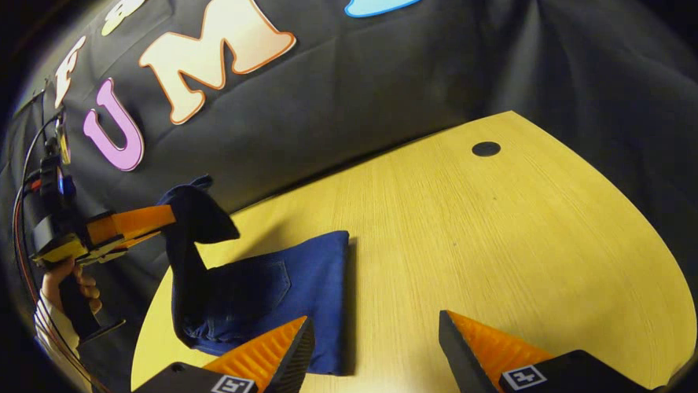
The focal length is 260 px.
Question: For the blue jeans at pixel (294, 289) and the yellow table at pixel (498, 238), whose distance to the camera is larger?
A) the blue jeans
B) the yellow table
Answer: A

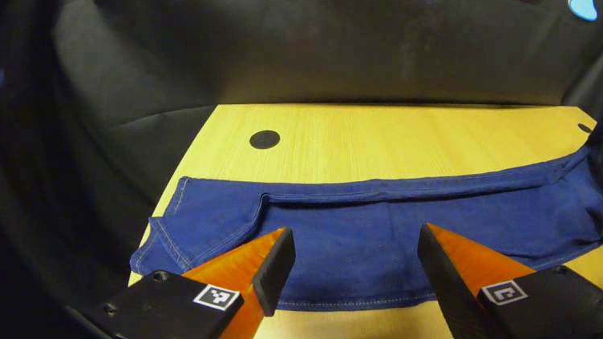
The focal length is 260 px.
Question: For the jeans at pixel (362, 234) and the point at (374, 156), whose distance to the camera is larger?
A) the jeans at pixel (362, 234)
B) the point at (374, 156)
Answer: B

